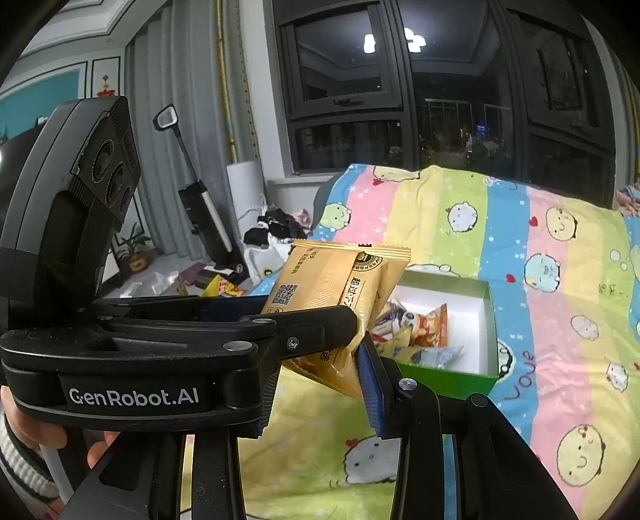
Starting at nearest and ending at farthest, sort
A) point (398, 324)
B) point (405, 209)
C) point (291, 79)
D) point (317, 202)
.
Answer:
point (398, 324) → point (405, 209) → point (317, 202) → point (291, 79)

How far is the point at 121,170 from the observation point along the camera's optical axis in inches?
3.27

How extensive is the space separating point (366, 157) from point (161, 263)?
1.838 meters

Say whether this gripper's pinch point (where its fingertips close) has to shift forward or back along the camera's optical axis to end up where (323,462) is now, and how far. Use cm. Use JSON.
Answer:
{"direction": "forward", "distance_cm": 8.0}

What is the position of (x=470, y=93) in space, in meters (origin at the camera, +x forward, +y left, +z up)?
(0.769, -0.730, 0.860)

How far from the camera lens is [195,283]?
1391 mm

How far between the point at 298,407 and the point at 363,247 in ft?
0.777

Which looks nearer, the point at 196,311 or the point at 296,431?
the point at 196,311

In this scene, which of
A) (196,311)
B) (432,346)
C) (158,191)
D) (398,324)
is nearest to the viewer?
(196,311)

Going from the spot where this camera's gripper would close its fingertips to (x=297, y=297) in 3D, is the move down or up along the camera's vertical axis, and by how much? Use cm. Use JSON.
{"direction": "up", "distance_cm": 2.4}

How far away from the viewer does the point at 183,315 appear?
12.1 cm

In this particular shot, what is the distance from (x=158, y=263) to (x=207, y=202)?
1.114m

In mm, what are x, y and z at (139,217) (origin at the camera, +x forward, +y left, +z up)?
(1834, 1668, 526)

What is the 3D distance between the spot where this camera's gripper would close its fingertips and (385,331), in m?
0.244

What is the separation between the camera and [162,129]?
898mm

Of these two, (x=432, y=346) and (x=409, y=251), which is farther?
(x=432, y=346)

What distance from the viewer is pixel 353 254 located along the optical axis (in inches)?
5.24

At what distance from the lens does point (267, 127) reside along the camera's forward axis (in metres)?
1.175

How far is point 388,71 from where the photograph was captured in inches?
33.36

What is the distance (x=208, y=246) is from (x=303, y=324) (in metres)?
1.392

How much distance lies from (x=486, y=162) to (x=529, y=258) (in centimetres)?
81.1

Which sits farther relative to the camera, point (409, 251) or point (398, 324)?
point (398, 324)

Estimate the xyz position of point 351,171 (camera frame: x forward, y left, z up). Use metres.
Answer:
(0.689, -0.101, 0.306)

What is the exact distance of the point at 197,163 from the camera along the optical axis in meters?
1.350

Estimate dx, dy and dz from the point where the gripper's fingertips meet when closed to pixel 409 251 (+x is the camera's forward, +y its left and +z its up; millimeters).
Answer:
(10, -53, 50)

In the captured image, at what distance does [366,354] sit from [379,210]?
55.2 cm

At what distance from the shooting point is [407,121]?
37.30 inches
